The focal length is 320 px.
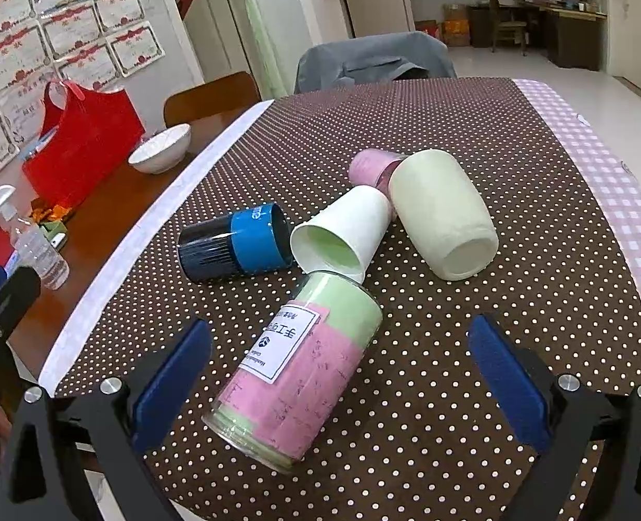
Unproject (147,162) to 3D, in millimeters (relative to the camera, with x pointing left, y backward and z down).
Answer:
(371, -590, -197)

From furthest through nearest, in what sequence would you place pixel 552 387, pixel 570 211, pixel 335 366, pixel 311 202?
pixel 311 202 > pixel 570 211 > pixel 335 366 > pixel 552 387

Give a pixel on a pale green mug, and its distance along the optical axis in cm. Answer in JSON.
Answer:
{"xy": [442, 213], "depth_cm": 23.3}

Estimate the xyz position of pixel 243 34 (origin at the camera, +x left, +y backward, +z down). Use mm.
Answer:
(596, -1888, -1634)

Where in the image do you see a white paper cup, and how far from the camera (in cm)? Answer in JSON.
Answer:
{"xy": [338, 231], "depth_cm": 24.5}

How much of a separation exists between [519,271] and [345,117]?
442mm

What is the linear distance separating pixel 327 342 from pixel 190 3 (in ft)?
8.429

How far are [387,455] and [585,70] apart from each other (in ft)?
13.697

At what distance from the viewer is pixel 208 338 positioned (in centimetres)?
11.2

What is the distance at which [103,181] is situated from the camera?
767mm

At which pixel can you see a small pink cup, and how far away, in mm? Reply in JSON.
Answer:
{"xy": [372, 167], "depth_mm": 316}

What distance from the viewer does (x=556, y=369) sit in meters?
0.177

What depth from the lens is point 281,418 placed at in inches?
6.51

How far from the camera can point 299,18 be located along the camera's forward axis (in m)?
1.822

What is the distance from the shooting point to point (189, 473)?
19.2cm

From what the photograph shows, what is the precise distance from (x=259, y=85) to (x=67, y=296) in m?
2.263

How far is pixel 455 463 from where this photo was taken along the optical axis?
0.162 meters

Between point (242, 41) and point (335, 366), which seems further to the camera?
point (242, 41)

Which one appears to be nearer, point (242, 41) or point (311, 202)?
point (311, 202)

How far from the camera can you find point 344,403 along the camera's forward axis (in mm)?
216

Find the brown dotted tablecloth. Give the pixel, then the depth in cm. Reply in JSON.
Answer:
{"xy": [520, 322], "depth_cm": 21.3}
